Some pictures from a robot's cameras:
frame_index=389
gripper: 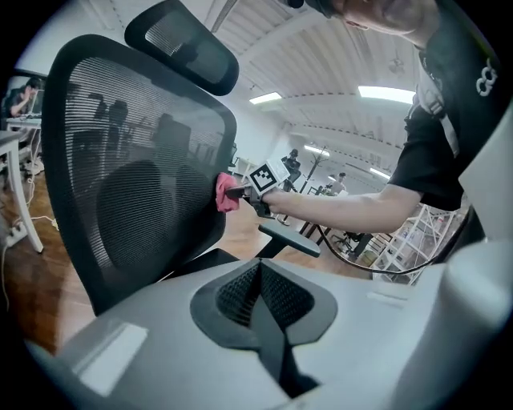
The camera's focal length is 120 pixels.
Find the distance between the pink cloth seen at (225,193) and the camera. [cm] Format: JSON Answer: {"value_cm": 37.4}
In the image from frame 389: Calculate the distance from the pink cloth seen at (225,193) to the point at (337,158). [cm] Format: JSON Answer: {"value_cm": 510.7}
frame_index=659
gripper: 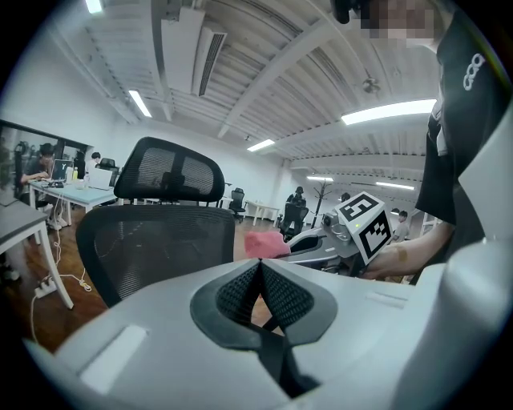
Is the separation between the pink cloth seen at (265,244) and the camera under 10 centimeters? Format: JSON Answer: {"value": false}
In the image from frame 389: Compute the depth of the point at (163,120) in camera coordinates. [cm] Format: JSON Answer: {"value_cm": 17.2}
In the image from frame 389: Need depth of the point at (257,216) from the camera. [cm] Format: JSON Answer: {"value_cm": 204.5}
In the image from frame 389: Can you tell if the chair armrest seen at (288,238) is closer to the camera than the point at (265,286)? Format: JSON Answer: {"value": false}
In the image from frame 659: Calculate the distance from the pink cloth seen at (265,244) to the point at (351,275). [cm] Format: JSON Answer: {"value_cm": 14.4}
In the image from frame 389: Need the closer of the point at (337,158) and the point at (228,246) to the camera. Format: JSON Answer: {"value": "point at (228,246)"}
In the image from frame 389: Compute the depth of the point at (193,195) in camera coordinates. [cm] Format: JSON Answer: {"value_cm": 27.5}
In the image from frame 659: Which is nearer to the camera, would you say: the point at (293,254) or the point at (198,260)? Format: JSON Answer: {"value": "point at (293,254)"}
